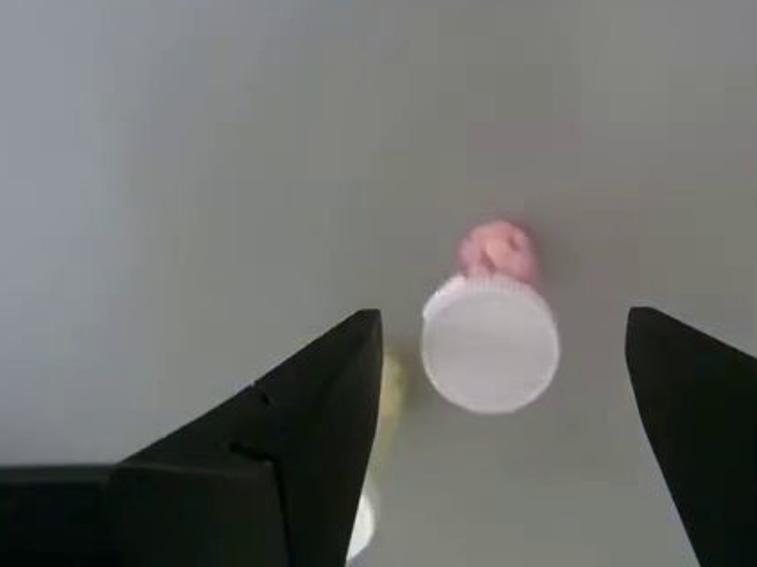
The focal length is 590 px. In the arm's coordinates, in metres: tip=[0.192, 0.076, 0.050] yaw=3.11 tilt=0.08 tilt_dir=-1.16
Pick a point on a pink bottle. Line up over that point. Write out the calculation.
Pink bottle: at (490, 338)
Where the gripper would land: (520, 340)
Offset right in the image: about -0.005 m
Offset up in the image: about 0.000 m
Image right, in the arm's axes = (cos(yaw), sin(yaw)) = (cos(3.11), sin(3.11)) = (-1.000, 0.032)
Image up, in the arm's axes = (-sin(yaw), cos(yaw)) = (-0.032, -1.000)
Move = offset right * image right + offset up * image up = -0.005 * (-1.000, 0.032) + 0.000 * (-0.032, -1.000) = (0.005, 0.000) m
Target = tip + move = (0.192, 0.076) + (0.005, 0.000) = (0.197, 0.076) m
Length of the move = sqrt(0.005^2 + 0.000^2) = 0.005 m
Lined up before moving (within 0.02 m)? 0.005 < 0.02, so yes
